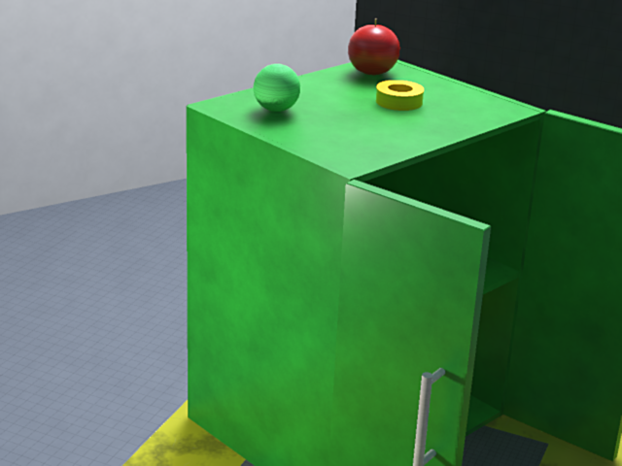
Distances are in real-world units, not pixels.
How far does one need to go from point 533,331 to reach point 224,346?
0.414 meters

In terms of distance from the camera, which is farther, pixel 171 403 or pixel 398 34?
pixel 171 403

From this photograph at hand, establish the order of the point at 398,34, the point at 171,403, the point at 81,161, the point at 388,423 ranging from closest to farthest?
the point at 388,423, the point at 398,34, the point at 171,403, the point at 81,161

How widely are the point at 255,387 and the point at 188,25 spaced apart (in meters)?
2.817

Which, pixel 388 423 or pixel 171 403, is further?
pixel 171 403

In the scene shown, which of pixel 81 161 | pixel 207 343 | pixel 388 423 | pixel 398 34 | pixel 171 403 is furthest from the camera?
pixel 81 161

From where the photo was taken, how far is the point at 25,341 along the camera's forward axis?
3288 millimetres

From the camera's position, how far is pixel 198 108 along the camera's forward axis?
140.5cm

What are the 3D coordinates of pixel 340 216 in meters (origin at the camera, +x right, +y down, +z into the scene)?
(0.032, -0.018, 1.259)

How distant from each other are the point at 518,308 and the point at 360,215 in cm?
42.8

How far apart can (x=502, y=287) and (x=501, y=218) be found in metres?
0.098

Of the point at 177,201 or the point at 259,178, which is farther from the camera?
the point at 177,201

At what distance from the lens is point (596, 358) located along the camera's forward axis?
4.983 ft

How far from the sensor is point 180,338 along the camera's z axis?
333.7 centimetres

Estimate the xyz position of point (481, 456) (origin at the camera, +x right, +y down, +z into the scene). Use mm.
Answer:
(228, 299, 1558)

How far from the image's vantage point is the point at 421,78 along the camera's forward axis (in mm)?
1545

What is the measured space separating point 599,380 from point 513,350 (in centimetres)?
12.5

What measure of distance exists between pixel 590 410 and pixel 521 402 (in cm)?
10.4

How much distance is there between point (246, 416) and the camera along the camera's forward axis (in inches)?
59.16

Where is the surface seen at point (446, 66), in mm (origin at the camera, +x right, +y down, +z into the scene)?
(223, -275, 1924)

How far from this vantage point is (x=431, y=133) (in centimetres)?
136.3

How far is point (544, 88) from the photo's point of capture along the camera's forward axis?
186.9 centimetres

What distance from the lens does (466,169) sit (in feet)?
5.123
